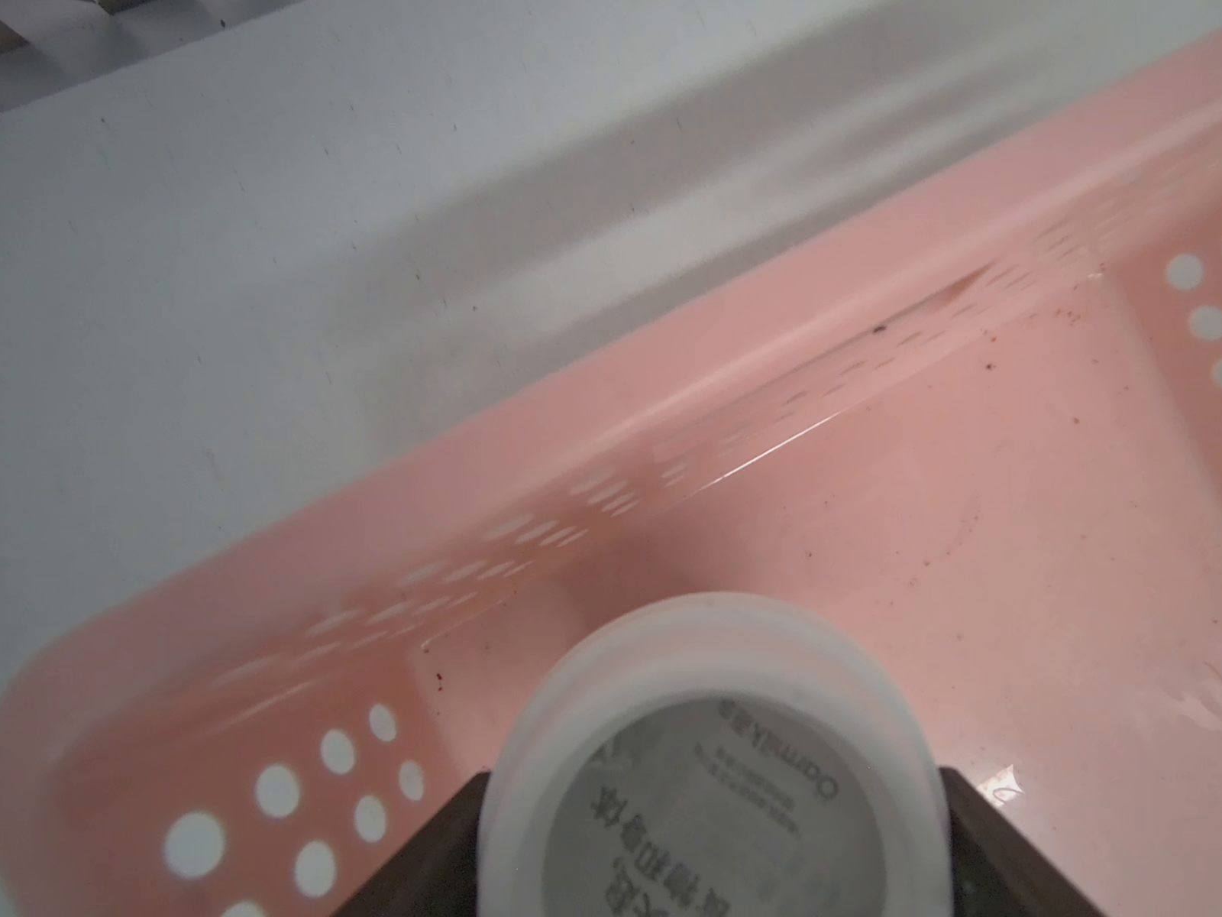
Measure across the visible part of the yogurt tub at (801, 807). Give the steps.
Real span ~ 6.8 cm
Edges: (500, 754), (930, 754)
Span in the image = 930 - 500 = 430 px
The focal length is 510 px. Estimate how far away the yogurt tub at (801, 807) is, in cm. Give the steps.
Distance = focal length * real span / span in the image = 510 * 6.8 / 430 = 8.1 cm
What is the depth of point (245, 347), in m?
0.149
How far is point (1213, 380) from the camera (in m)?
0.152
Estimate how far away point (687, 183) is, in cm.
16.0
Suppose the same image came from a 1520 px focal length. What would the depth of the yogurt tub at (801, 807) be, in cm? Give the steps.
Distance = focal length * real span / span in the image = 1520 * 6.8 / 430 = 24.0 cm
